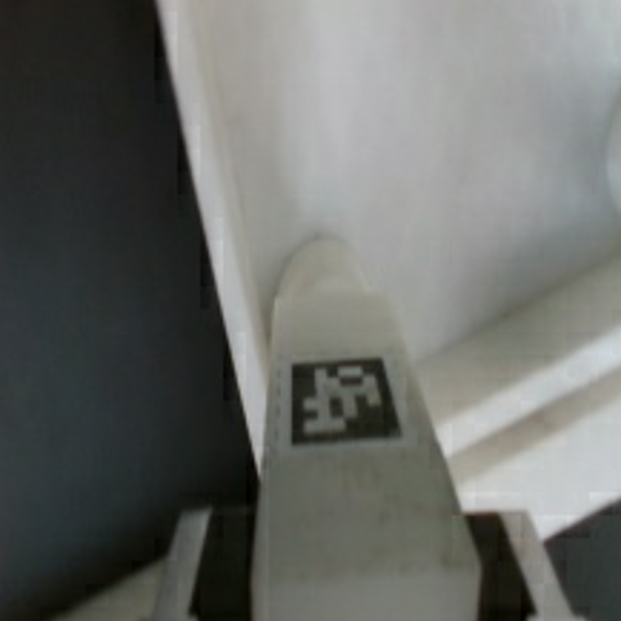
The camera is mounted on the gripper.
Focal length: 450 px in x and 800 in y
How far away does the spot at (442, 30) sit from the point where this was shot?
Roughly 5.4 in.

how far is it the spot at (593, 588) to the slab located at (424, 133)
Roughly 5.1 in.

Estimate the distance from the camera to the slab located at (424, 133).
Roughly 5.6 in.

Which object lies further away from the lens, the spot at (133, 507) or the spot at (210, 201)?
The spot at (133, 507).

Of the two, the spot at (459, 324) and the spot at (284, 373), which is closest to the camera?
The spot at (284, 373).

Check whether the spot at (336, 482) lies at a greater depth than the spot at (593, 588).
No.

